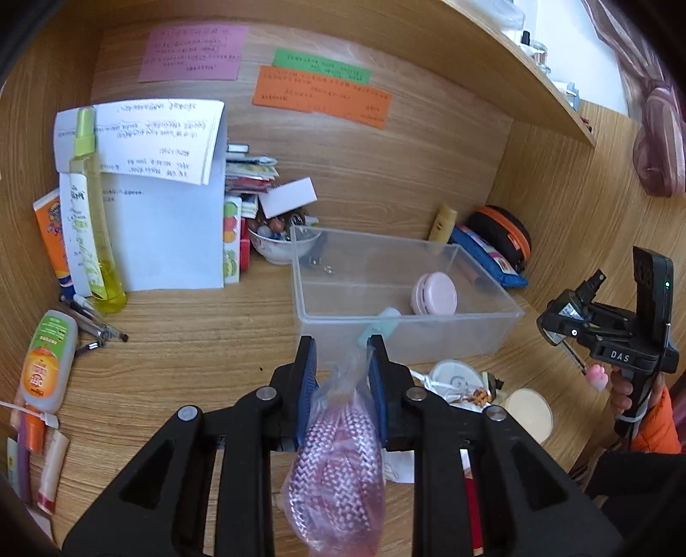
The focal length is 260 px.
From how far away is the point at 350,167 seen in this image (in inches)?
15.87

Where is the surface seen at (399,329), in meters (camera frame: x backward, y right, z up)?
(-0.218, 0.048, -0.044)

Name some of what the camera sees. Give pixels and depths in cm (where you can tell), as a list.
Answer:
- bowl (279, 246): 32.3 cm
- pink round case (433, 295): 29.8 cm
- teal tube (377, 326): 20.9 cm
- clear plastic bag (338, 462)
- clear plastic bin (492, 319)

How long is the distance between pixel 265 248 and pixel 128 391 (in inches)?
9.32

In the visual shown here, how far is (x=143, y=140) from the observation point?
15.0 cm

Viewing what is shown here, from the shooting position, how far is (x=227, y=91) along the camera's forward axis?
26.5cm

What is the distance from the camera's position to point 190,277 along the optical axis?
27.5 centimetres

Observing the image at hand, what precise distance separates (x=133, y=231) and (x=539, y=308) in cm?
67.2

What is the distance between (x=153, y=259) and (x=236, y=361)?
6.10 inches

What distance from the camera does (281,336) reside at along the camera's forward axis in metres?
0.262

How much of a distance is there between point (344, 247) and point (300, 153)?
0.531 feet

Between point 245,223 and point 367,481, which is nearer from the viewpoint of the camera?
point 367,481

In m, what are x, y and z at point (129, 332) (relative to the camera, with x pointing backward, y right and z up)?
(-0.203, -0.221, -0.057)

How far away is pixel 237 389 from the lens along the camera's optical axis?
0.198 meters

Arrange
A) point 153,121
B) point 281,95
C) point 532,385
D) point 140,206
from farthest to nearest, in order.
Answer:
point 281,95 → point 532,385 → point 140,206 → point 153,121

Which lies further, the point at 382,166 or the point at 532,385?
the point at 382,166

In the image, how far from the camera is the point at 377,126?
0.373 m

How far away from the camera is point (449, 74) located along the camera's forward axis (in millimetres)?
311
